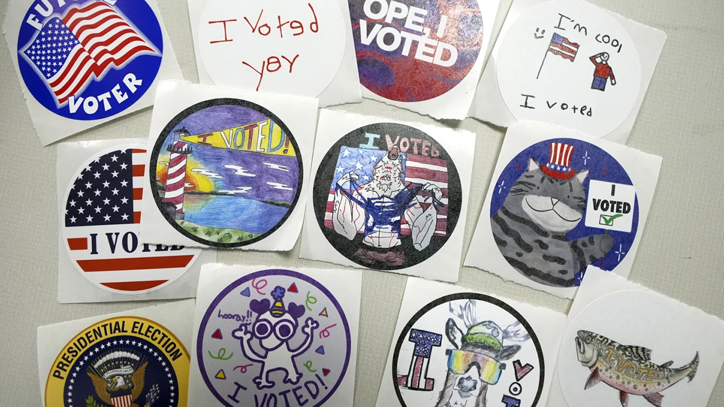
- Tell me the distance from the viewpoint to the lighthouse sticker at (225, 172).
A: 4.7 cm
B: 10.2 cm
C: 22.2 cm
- C
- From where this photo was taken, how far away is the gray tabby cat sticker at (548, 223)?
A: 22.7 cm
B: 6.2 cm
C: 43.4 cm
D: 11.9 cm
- A
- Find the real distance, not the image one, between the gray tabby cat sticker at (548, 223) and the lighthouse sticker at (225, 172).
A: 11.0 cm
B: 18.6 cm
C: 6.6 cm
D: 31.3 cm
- A
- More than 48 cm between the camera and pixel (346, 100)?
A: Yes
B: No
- B
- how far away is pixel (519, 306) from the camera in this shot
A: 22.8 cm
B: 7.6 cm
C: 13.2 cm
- A
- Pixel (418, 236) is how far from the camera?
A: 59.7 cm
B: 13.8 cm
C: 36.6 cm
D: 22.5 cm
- D
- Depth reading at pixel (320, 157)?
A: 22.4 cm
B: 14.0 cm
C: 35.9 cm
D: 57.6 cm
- A
